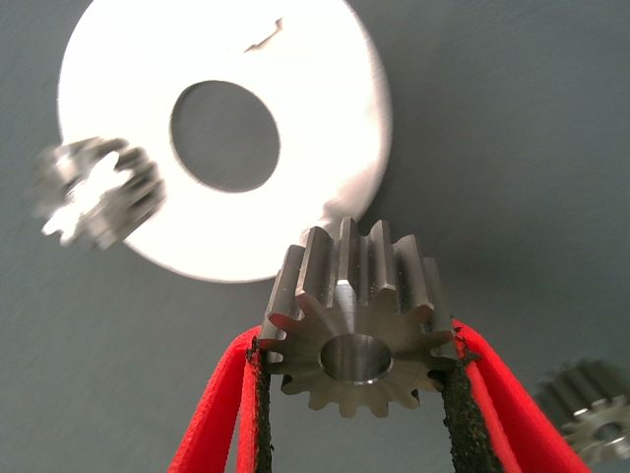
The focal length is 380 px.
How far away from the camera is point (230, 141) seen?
0.16m

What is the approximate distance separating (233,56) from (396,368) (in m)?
0.13

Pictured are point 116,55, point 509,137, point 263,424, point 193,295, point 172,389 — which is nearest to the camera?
point 263,424

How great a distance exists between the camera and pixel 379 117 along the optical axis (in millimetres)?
158

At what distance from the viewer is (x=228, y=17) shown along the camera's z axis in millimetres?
141

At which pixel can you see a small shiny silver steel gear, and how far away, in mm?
(356, 315), 75 mm

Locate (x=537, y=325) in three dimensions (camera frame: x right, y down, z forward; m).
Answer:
(0.119, 0.052, 0.206)

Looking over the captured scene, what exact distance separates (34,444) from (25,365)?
63 millimetres

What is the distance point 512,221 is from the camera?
0.600 feet

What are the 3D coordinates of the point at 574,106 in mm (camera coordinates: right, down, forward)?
(111, -54, 164)

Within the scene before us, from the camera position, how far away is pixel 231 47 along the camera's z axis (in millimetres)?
146

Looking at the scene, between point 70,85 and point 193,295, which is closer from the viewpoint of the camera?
point 70,85

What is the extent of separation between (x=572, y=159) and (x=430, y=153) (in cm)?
6.7

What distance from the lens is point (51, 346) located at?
207 millimetres

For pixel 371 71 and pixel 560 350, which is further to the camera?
pixel 560 350

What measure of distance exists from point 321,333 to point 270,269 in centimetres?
10.7

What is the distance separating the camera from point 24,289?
19.3 cm

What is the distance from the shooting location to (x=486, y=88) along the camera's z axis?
16.0 cm
